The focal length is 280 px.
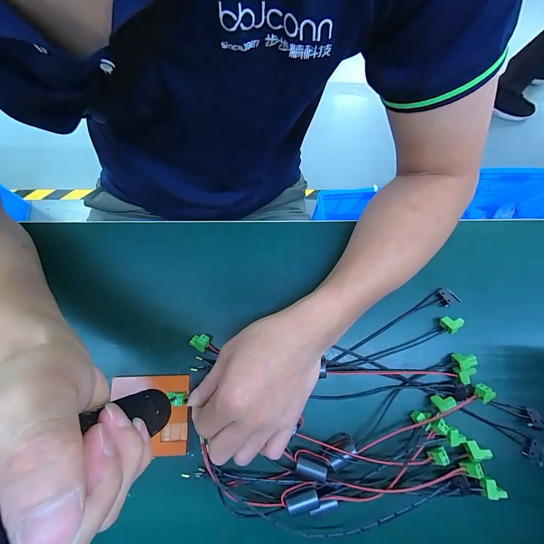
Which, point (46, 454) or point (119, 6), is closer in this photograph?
point (46, 454)

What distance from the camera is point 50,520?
0.296ft

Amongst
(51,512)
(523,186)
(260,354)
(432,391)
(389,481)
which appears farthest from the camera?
(523,186)

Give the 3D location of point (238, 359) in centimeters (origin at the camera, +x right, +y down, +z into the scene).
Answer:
(-2.9, 7.5, 23.8)

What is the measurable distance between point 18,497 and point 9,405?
38mm

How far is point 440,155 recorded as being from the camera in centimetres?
26.6

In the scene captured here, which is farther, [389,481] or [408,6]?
[389,481]

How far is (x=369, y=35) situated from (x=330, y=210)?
884 millimetres

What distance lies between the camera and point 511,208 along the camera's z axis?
3.574ft

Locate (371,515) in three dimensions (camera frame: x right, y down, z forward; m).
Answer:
(0.090, 0.222, 0.257)

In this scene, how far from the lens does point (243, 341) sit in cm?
24.9

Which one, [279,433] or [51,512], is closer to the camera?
[51,512]

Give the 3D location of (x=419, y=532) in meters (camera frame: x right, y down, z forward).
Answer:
(0.140, 0.247, 0.269)

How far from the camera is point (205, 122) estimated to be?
273 millimetres

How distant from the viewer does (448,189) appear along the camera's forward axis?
269 mm

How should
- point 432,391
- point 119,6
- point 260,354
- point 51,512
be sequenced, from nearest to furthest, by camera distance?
point 51,512, point 119,6, point 260,354, point 432,391

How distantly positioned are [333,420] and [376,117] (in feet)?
3.10

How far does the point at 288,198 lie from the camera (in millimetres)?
493

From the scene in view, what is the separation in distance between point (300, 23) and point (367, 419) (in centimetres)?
34.4

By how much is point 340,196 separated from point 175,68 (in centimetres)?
84.1

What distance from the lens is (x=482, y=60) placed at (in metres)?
0.20

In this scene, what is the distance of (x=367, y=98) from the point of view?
2.988ft

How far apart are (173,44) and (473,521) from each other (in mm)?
481
